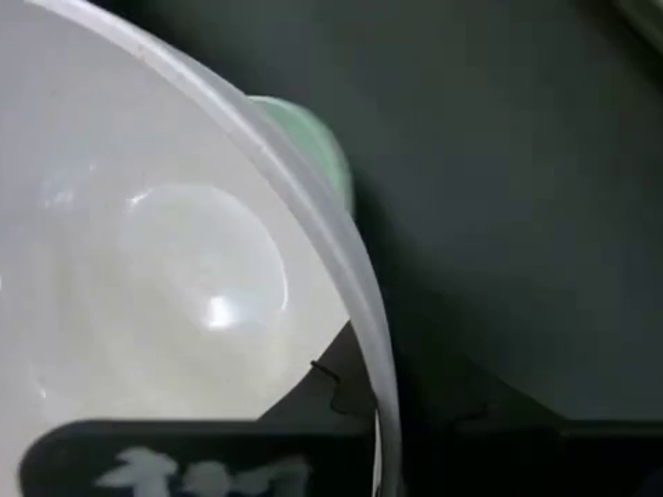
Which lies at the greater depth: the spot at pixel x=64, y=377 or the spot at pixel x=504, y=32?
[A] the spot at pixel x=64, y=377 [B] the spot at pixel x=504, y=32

B

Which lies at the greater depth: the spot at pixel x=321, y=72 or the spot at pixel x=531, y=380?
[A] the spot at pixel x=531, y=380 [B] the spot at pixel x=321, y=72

B

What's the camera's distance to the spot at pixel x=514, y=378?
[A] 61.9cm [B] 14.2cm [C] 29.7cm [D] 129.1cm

C

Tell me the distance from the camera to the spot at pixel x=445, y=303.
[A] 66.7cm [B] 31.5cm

B

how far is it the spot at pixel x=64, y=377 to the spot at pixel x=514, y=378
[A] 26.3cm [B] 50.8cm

A

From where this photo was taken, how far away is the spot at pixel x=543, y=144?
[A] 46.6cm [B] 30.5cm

B

